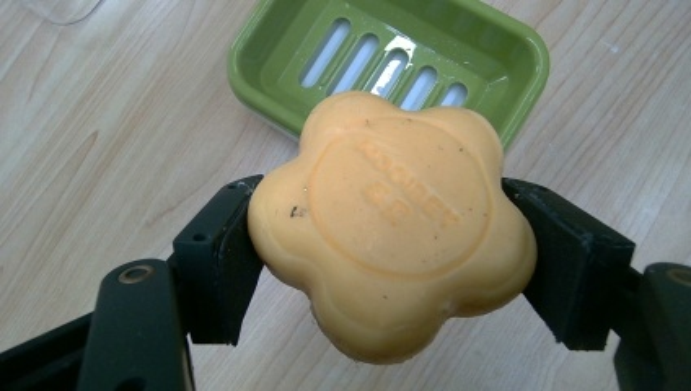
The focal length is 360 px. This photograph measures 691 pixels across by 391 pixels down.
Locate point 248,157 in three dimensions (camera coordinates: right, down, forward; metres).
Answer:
(-0.052, -0.021, 0.189)

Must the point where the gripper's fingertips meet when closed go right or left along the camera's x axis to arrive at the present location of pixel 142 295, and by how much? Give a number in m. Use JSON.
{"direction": "left", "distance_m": 0.045}

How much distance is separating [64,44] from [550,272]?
0.857 feet

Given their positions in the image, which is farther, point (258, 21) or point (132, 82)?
point (132, 82)

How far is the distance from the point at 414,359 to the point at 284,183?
139 millimetres

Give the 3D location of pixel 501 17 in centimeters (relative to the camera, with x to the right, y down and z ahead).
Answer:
(6.8, -7.8, 15.3)

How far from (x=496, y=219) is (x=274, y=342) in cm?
14.6

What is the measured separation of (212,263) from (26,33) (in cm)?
23.3

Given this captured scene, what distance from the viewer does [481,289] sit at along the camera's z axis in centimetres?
7.1

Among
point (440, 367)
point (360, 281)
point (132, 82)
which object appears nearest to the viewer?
point (360, 281)

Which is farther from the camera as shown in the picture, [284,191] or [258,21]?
[258,21]

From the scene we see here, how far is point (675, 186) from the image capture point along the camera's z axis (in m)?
0.17

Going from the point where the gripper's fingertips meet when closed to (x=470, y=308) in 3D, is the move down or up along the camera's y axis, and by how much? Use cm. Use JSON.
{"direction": "down", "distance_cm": 2.2}

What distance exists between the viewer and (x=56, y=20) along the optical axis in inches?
7.94

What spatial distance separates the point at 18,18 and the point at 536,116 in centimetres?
29.4

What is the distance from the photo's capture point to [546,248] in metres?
0.08

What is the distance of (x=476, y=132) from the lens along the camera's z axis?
7.7cm

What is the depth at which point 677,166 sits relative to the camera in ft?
0.57

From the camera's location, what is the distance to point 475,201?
0.07 m

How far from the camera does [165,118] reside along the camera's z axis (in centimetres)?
19.4

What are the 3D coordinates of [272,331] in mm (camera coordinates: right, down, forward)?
(-37, 70, 181)

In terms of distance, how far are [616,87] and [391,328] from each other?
0.19 metres

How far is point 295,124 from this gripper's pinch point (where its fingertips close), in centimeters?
6.0

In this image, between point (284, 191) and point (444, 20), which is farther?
point (444, 20)

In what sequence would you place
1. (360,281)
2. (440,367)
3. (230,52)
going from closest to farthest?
1. (360,281)
2. (230,52)
3. (440,367)

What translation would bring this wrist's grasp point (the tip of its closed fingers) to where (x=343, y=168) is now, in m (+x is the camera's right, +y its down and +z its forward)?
(-0.010, -0.007, -0.040)

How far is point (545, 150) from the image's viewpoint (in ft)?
0.59
